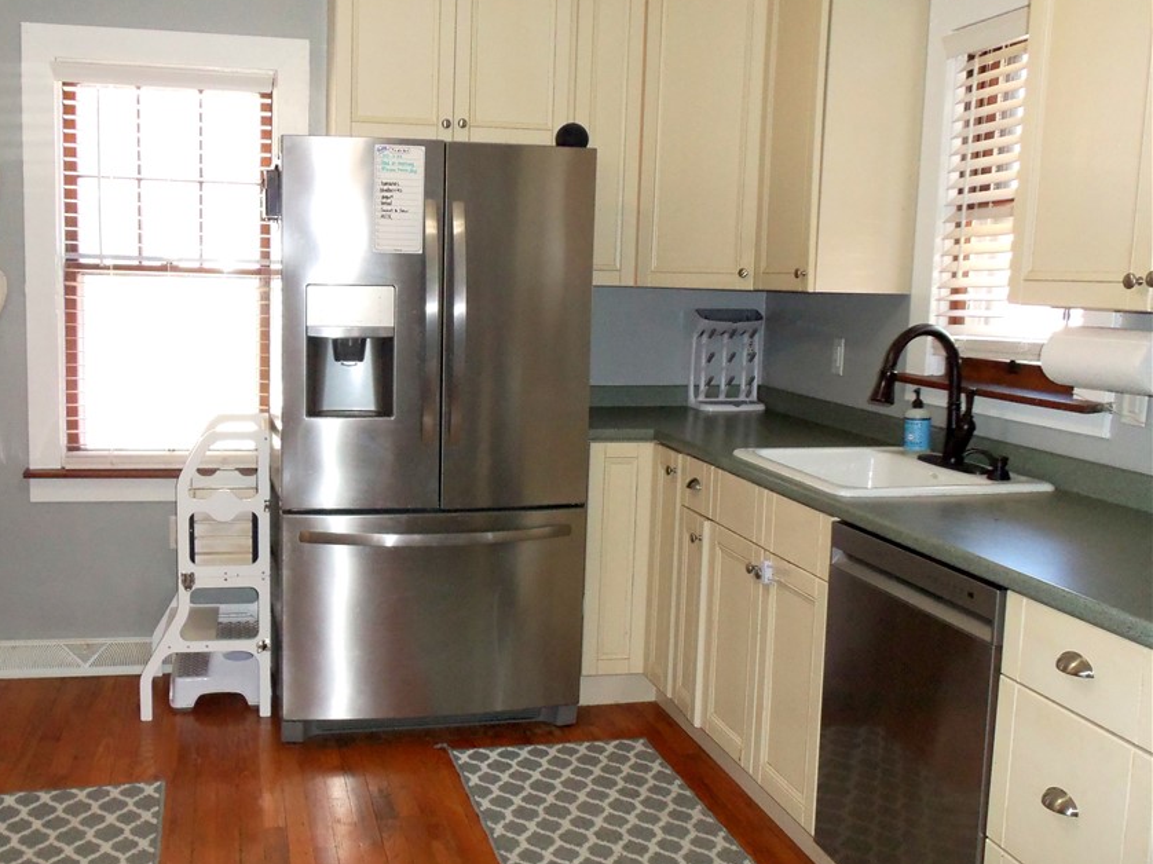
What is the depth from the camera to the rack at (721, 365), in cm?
418.5
